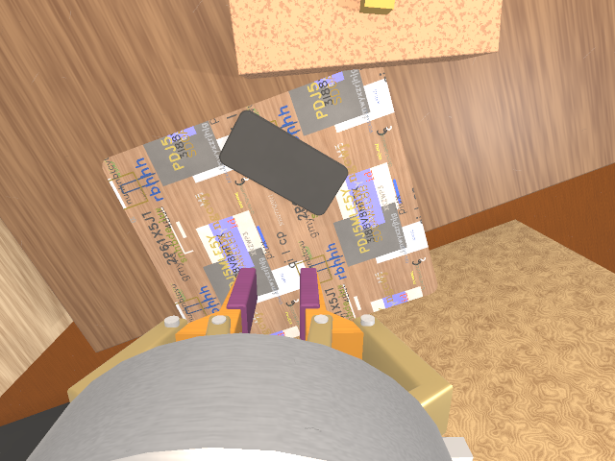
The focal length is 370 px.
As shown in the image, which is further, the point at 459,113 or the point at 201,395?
the point at 459,113

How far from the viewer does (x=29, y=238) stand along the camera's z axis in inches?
18.53

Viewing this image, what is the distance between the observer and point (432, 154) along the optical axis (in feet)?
1.499

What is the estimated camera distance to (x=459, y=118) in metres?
0.444

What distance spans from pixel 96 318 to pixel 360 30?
1.588ft

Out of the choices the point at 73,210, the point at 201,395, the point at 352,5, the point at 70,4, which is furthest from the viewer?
the point at 73,210

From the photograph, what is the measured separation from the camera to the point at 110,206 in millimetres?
462

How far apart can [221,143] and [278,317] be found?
24.7 centimetres

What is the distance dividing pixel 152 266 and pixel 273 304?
0.168 meters

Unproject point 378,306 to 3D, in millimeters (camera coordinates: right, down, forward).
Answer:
(99, 107, 526)

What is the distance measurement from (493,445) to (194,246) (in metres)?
0.538

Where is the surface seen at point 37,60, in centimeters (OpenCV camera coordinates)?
(-29.1, -18.4, 40.4)

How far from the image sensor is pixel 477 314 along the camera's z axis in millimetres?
843

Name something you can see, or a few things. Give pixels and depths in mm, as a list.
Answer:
- phone (282,163): 444 mm

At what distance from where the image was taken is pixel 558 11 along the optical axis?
410mm

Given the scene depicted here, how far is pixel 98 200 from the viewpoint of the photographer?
18.04 inches

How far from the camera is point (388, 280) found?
512mm

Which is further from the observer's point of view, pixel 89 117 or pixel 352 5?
pixel 89 117
